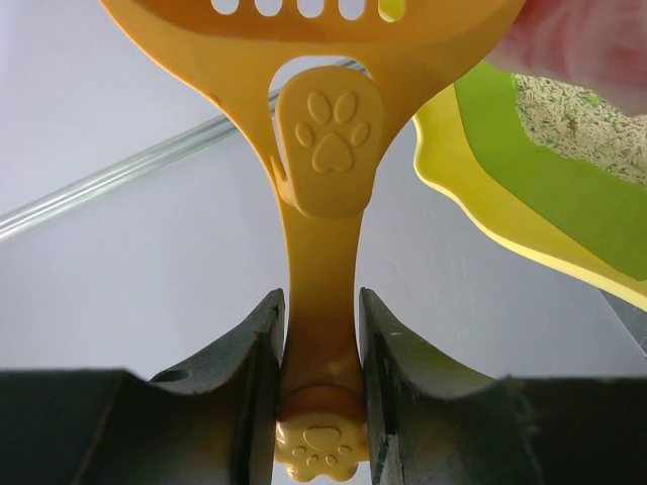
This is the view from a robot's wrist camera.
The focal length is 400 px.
The point at (521,199) lies at roughly 410 millimetres from the camera.
The distance separating the point at (174,151) and the point at (224,372) is roughly 738 millimetres.
The camera sees the point at (174,151) at a depth of 731 millimetres.
Between the point at (226,177) and the point at (421,348), the one closer to the camera is the point at (421,348).
Looking through the camera, the point at (224,372) is about 72 millimetres away.
